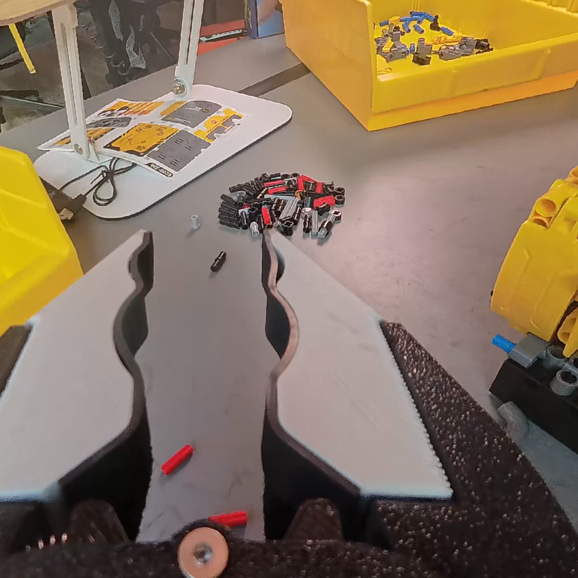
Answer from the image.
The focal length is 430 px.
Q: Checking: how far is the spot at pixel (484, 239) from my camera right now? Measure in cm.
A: 29.6
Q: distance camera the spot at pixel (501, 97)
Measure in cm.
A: 40.9
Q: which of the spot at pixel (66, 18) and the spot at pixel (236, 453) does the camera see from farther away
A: spot at pixel (66, 18)
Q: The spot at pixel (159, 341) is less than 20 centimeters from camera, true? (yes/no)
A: No
